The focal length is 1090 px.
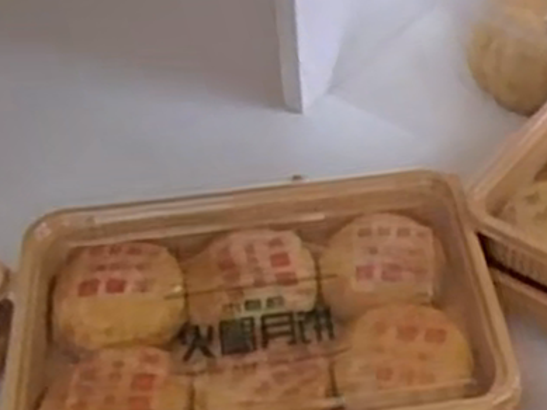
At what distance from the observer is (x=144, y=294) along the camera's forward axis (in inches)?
25.63

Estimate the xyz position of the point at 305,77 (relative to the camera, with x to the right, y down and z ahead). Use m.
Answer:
(0.026, -0.102, 0.875)

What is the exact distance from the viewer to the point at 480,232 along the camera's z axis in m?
0.644

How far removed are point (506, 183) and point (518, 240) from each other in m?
0.059

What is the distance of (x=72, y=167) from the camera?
0.885m

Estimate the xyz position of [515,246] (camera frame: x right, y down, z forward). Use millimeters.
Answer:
(143, 25, 640)

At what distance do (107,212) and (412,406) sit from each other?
0.761ft

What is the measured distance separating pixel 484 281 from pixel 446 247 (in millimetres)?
36

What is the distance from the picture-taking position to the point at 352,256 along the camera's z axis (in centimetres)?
65.9

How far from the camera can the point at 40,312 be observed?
658 mm

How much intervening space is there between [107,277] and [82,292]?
0.66 inches

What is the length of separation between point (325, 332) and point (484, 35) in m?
0.319

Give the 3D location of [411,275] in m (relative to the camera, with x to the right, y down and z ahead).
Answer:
(0.082, 0.042, 0.646)

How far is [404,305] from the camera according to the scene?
62.9cm

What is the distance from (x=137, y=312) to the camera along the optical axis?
64.3 centimetres

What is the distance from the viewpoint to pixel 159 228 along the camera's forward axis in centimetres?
67.7

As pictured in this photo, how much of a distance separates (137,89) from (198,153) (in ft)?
0.252

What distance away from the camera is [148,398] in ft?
1.942
